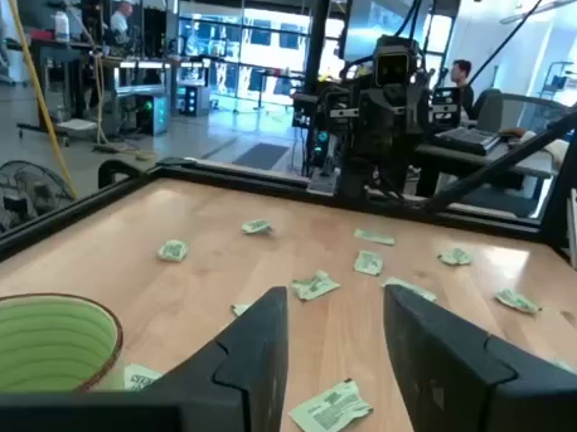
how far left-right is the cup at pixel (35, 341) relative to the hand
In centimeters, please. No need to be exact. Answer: Left 15 centimeters.
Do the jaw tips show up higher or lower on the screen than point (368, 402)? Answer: Higher.
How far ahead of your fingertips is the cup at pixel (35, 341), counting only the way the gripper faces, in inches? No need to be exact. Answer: About 3 inches.
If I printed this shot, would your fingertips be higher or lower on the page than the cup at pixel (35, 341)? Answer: Higher.
